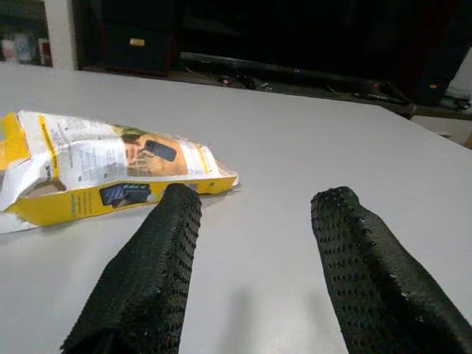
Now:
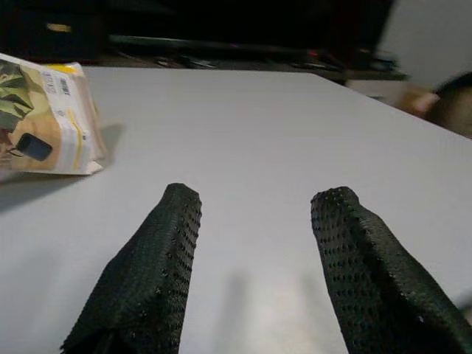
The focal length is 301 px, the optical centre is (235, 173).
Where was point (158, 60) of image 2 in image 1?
[222, 78]
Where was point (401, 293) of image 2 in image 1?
on the gripper
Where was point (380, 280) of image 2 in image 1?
on the gripper
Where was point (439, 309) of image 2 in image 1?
on the gripper
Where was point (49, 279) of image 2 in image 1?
hidden
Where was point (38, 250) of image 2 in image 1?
hidden
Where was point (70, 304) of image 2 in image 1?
hidden
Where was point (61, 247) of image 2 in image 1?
hidden
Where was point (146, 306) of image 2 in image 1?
on the gripper
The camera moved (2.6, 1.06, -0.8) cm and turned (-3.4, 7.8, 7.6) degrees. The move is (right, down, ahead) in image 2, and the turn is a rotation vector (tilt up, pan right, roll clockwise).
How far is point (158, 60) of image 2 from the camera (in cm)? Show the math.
Match in image 1: (222, 78)
Lens distortion: small
With the camera's turn undone = (222, 78) rotated by (3.4, -7.8, -7.6) degrees = (166, 61)
Shift in x = 166 - 158 = 8 px, too small to triangulate
Depth ≈ 120.3 cm
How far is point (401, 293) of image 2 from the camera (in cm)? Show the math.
Match in image 1: it moves with the camera, so can't triangulate
Depth ≈ 5.8 cm
